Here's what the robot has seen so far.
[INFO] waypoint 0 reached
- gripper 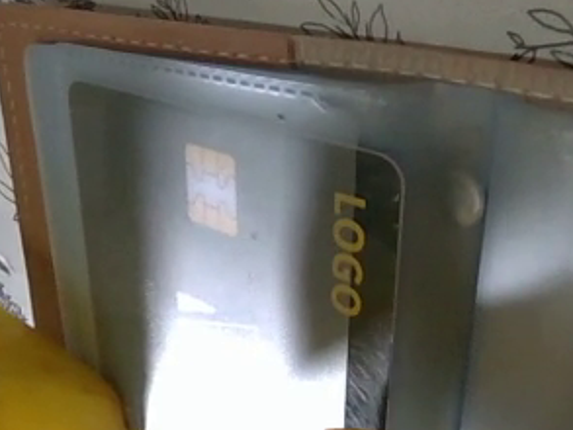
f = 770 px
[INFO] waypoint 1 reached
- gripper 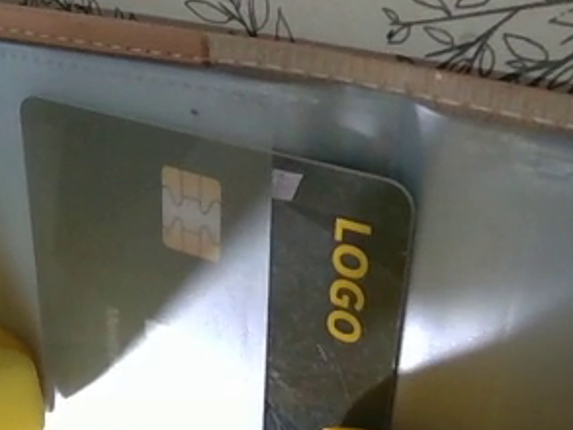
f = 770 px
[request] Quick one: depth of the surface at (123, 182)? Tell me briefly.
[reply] Roughly 9.9cm.
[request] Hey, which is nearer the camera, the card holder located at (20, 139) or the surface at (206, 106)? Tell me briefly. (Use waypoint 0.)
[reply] Should be the surface at (206, 106).
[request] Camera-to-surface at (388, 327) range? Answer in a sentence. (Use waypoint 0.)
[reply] It's 9.6cm away.
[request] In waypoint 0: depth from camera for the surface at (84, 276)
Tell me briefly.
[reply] Approximately 12.7cm.
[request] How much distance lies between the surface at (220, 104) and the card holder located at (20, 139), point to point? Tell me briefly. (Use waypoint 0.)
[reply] Roughly 4.7cm in a straight line.
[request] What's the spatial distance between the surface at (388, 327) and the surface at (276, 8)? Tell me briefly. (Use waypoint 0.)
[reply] Around 4.2cm.
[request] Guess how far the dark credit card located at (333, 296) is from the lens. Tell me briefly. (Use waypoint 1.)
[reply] Roughly 8.9cm.
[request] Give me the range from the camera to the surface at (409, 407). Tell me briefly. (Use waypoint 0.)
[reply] Roughly 9.9cm from the viewpoint.
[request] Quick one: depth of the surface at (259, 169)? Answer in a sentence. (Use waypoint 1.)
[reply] I'd say 8.8cm.
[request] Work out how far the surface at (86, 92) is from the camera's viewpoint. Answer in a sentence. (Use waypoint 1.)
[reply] I'd say 9.8cm.
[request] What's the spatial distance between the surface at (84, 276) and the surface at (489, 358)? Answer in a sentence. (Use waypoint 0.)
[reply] The distance is about 6.8cm.
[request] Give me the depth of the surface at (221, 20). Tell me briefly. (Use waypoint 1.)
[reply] Around 9.0cm.
